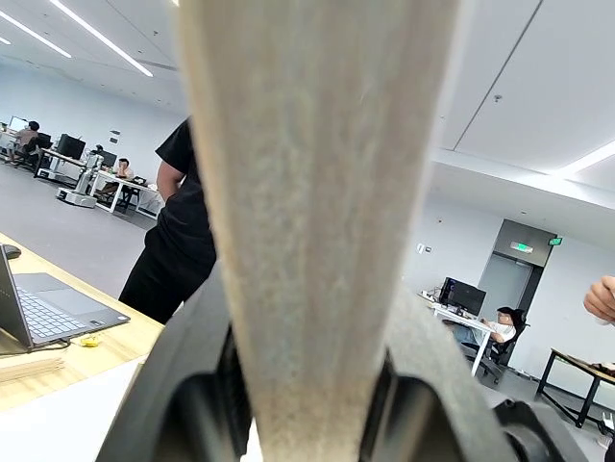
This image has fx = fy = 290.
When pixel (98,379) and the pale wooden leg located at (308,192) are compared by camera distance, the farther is pixel (98,379).
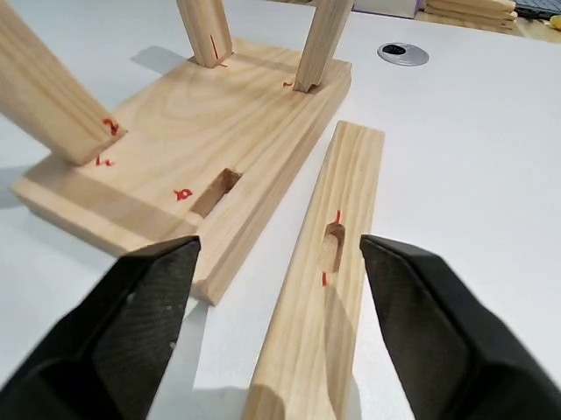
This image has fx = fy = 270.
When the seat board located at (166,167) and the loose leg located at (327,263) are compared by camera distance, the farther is the seat board.
